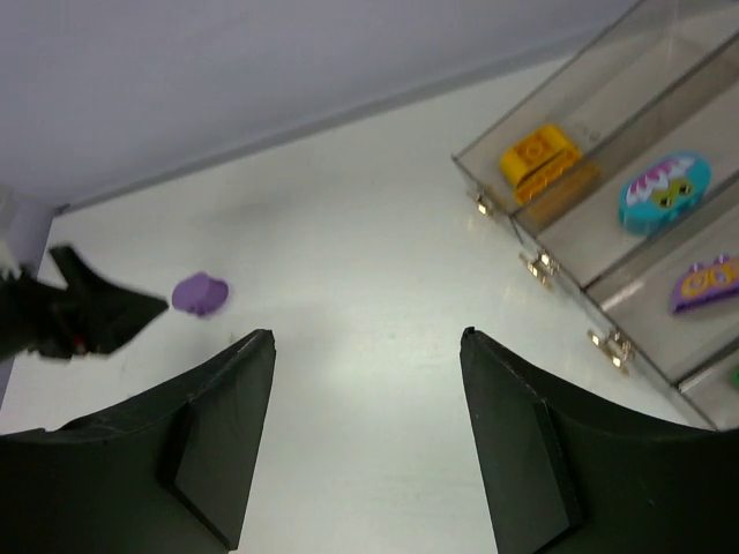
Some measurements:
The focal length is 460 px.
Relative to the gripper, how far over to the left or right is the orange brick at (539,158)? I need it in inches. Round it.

My estimate is 6 inches to the right.

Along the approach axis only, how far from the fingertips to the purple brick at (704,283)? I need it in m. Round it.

Approx. 0.11 meters.

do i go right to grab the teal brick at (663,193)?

yes

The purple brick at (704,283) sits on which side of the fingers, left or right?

I'd say right.

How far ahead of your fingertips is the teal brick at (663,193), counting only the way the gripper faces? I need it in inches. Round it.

The teal brick at (663,193) is 7 inches ahead.

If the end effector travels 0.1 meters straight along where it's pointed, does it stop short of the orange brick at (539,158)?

yes

